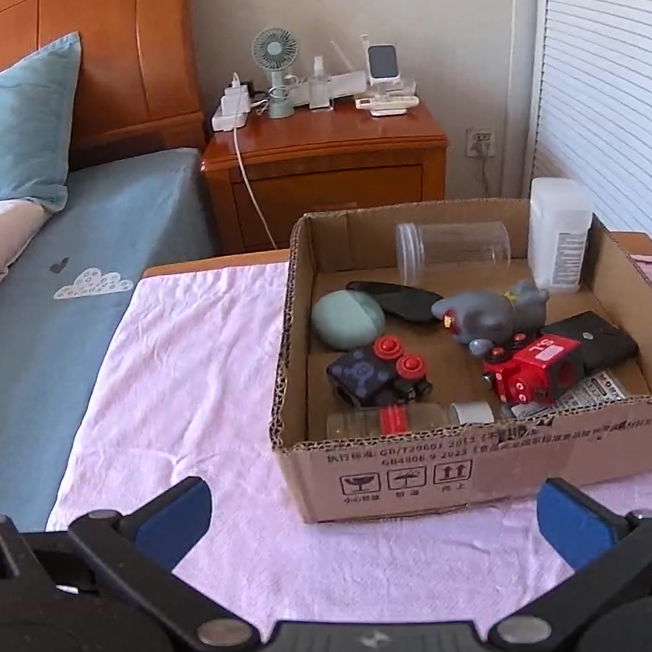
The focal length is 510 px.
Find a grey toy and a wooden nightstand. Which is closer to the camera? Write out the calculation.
Grey toy: at (484, 320), depth ~ 32.0 cm
Wooden nightstand: at (344, 156), depth ~ 90.8 cm
Comparison: 32.0 < 90.8
Closer to the camera: grey toy
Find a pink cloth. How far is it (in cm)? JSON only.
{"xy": [180, 400], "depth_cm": 36.7}
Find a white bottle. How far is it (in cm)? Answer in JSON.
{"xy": [560, 215], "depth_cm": 36.6}
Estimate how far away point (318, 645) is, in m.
0.056
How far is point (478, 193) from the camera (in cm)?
143.5
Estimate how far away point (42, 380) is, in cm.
50.6
